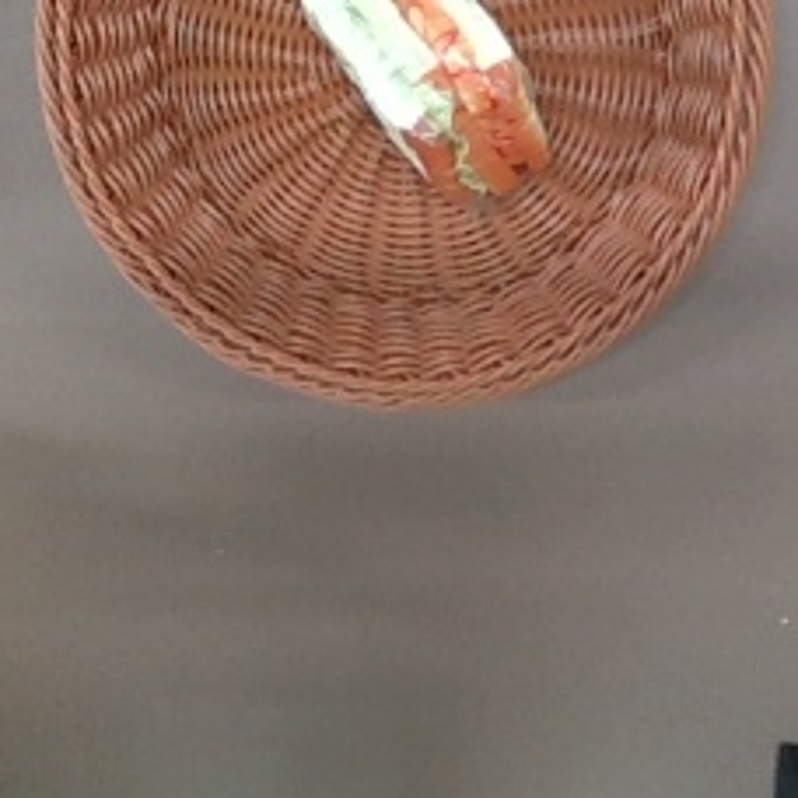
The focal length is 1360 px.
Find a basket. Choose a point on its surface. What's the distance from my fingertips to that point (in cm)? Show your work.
Where the fingertips would meet: at (384, 764), depth: about 16.3 cm
Basket: at (232, 169), depth: about 59.9 cm
Forward = object depth - fingertip depth = 59.9 - 16.3 = 43.6 cm
Right of the fingertips: about -9.9 cm
Down from the fingertips: about -12.3 cm
Distance = sqrt(forward^2 + right^2 + down^2) = sqrt(43.6^2 + (-9.9)^2 + (-12.3)^2) = 46.4 cm
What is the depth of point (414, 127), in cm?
47.4
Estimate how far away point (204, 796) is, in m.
0.702
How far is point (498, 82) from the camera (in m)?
0.477
